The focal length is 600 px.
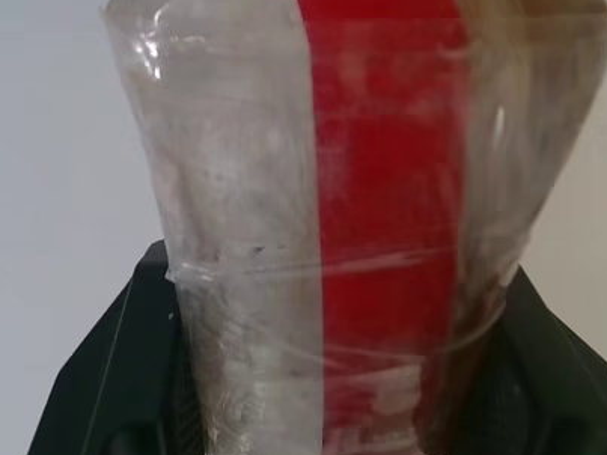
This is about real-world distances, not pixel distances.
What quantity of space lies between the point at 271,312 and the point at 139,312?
16 mm

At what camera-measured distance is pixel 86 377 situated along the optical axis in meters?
0.06

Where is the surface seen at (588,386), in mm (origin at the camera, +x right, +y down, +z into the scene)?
(31, 17, 67)

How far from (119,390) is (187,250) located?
1.6 centimetres

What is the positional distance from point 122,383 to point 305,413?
0.068ft

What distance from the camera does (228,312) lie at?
0.217 ft

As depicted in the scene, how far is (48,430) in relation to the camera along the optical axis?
0.201ft

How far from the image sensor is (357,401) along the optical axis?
0.07 metres

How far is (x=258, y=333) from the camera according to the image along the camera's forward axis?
6.6 cm

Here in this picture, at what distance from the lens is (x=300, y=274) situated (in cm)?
6.3

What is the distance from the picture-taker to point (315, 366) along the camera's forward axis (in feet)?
0.22

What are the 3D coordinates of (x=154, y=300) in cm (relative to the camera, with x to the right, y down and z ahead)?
(-1.8, 0.9, 7.0)

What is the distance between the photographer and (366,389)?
6.7cm

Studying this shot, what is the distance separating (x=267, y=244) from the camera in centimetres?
6.2

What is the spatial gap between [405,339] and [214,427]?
0.03m

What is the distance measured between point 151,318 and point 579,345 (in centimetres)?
4.8

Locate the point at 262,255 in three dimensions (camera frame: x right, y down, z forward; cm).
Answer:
(-0.4, 0.3, 6.3)

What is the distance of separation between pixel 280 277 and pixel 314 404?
0.02 meters
